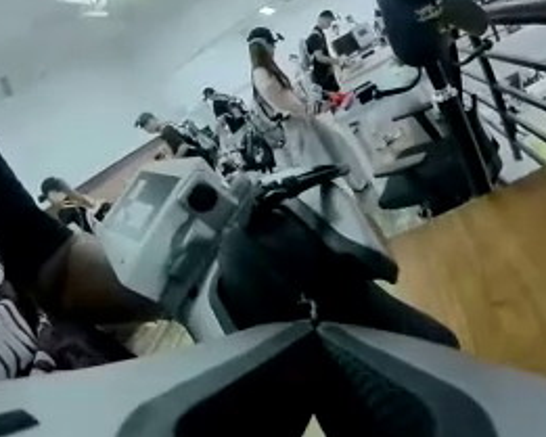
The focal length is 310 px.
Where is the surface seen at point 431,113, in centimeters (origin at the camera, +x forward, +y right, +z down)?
(157.6, 90.2, -58.2)

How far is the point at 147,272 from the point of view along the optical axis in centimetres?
19.7

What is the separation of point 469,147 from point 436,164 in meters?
0.770

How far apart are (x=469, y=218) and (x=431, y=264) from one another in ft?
0.450

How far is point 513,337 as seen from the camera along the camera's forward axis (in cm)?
35.9

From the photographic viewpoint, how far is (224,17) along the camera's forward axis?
4231 mm

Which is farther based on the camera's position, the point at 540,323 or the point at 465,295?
the point at 465,295

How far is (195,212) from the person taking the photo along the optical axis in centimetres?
19.9

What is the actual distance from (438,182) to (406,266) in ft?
2.744

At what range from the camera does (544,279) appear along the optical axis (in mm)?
380

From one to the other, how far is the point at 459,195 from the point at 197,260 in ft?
4.575

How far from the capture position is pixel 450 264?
0.537 metres

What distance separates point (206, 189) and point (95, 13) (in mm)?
3744

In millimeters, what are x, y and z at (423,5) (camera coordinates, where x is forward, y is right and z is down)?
(424, 255, -364)

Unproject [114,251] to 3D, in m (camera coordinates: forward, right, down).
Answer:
(0.213, -0.110, 0.025)

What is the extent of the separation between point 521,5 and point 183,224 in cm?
112.0

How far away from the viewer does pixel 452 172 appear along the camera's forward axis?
1246mm

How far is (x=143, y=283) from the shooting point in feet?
0.647

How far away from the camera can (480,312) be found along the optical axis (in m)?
0.426
